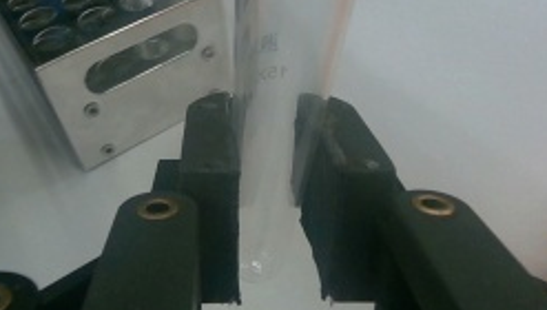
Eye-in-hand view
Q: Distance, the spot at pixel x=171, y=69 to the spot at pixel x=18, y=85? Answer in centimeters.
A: 13.4 cm
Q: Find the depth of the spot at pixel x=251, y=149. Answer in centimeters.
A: 8.5 cm
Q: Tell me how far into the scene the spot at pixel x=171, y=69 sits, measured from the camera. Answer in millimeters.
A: 256 mm
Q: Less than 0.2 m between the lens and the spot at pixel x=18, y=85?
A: No
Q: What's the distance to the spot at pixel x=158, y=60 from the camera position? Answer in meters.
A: 0.251 m
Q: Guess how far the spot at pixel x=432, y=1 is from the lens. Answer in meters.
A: 0.349 m
